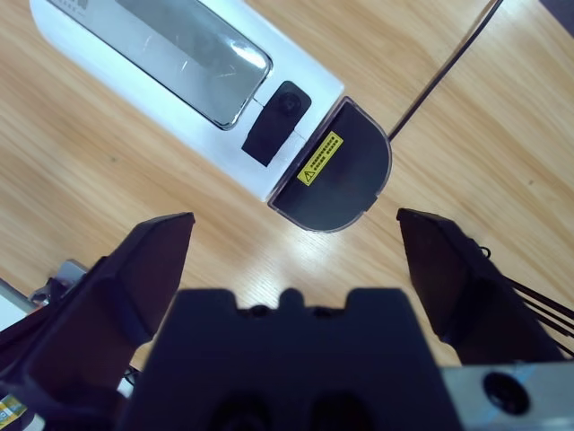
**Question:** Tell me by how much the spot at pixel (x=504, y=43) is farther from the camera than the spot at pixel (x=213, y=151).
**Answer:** 17.3 cm

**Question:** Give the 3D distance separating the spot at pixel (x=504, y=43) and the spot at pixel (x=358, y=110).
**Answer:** 31.0 cm

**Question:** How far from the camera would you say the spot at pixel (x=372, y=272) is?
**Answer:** 41.1 cm

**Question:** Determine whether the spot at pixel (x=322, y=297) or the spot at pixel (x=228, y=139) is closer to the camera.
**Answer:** the spot at pixel (x=228, y=139)

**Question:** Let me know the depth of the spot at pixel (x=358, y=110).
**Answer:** 20.5 cm

